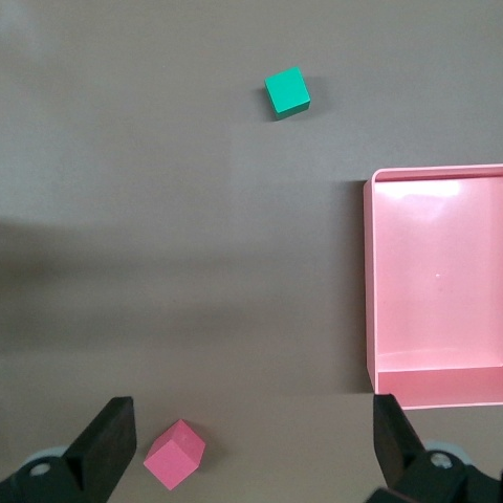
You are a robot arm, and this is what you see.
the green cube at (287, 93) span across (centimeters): 5
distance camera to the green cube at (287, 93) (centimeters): 54
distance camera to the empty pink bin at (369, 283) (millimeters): 584
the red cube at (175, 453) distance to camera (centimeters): 59
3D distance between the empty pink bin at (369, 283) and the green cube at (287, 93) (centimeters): 29
